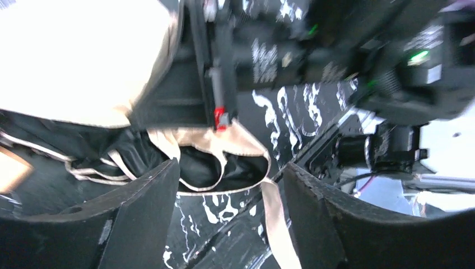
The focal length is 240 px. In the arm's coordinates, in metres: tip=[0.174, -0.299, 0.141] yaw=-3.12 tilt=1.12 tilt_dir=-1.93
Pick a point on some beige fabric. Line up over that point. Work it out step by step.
Beige fabric: pixel (233, 141)
Going straight down, the gripper lands at: (155, 164)
Error right in the image ≈ 0.060 m
Error up in the image ≈ 0.023 m
Image right, in the arm's axes = (cos(yaw), sin(yaw)) = (cos(-3.12), sin(-3.12)) = (-1.000, -0.022)
Image up, in the arm's axes = (-sin(yaw), cos(yaw)) = (0.022, -1.000)
Move = error right * image right + error up * image up = 0.060 * (-1.000, -0.022) + 0.023 * (0.022, -1.000) = (-0.059, -0.024) m
Goal = tip + move = (0.174, -0.299) + (-0.059, -0.024) = (0.115, -0.323) m
Distance to move = sqrt((-0.059)^2 + (-0.024)^2) = 0.064 m
Lined up before moving (within 0.02 m)? 0.064 >= 0.02, so no
